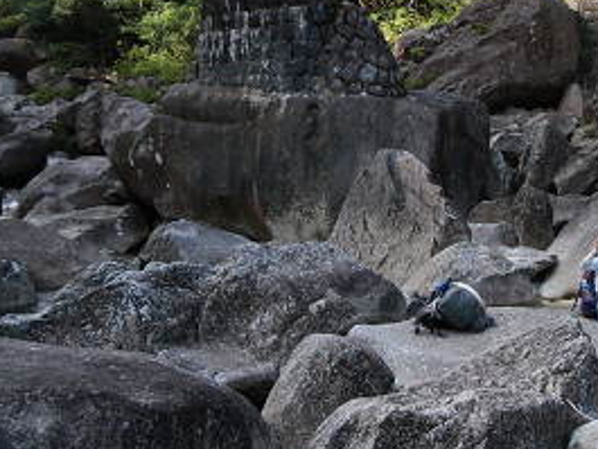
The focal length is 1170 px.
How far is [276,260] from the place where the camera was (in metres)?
7.66

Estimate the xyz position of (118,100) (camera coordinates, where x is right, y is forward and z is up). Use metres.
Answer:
(-2.87, 19.50, 1.99)

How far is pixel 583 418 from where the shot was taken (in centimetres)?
488

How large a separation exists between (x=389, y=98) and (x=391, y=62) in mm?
525

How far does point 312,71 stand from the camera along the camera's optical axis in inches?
513

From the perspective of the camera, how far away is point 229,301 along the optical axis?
277 inches

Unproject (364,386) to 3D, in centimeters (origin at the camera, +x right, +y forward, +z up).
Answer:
(30, 543, -75)

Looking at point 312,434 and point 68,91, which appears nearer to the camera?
point 312,434

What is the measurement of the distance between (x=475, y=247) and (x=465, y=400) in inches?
205

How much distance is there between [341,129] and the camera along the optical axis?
12477 mm

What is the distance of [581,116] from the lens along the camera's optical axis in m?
20.0

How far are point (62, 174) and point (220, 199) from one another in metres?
3.85

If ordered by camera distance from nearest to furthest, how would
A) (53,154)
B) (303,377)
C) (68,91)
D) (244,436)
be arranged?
(244,436) → (303,377) → (53,154) → (68,91)

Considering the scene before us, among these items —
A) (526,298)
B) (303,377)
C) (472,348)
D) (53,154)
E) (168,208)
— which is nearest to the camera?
(303,377)

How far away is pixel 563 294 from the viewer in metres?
9.51

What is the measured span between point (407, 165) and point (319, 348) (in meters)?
5.80

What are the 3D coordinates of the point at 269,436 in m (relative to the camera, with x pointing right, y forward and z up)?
(-0.11, 4.70, -0.84)

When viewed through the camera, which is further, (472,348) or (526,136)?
(526,136)

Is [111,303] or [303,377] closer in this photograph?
[303,377]

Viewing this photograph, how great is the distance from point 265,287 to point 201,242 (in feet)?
12.9

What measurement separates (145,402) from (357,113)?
865 cm

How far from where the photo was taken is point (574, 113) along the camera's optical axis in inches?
800

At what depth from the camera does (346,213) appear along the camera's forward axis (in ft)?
36.9
